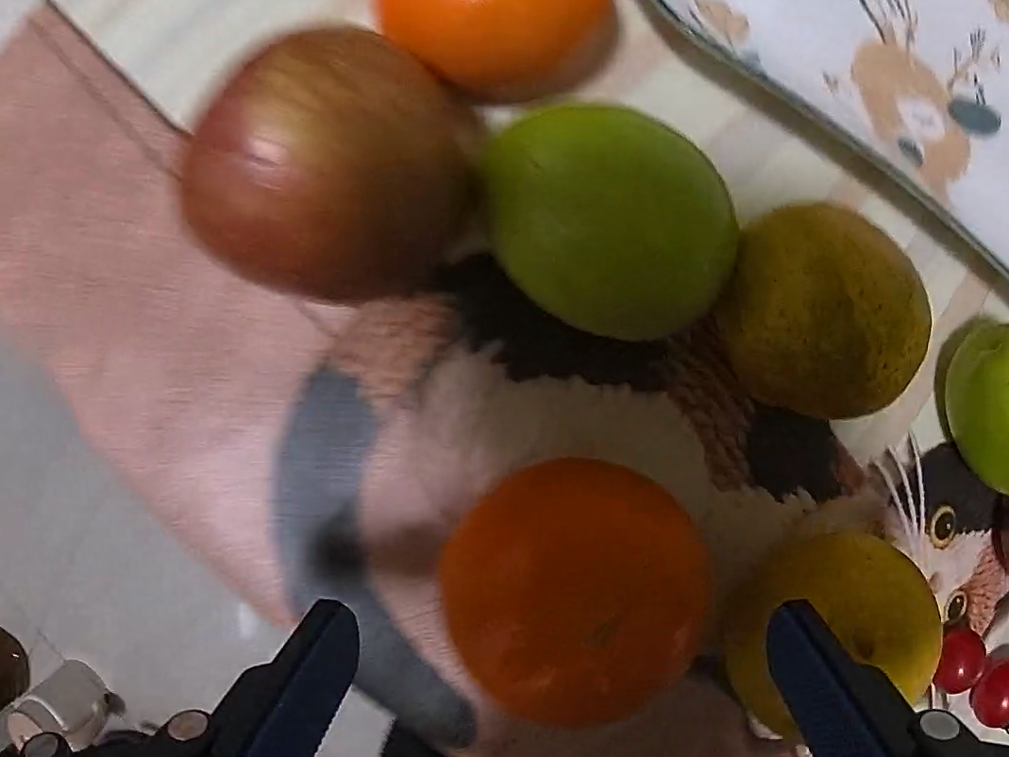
**Question:** After a quarter turn clockwise of the image, which of the green apple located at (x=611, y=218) or the large orange located at (x=574, y=580) lies closer to the left edge?
**Answer:** the large orange

**Question:** Which border of the image, left or right, is farther from the oval patterned plate located at (x=883, y=39)?
**Answer:** left

**Question:** Which side of the oval patterned plate located at (x=883, y=39) do I nudge, right or left, so it ends up farther from the middle of the image?
**Answer:** left

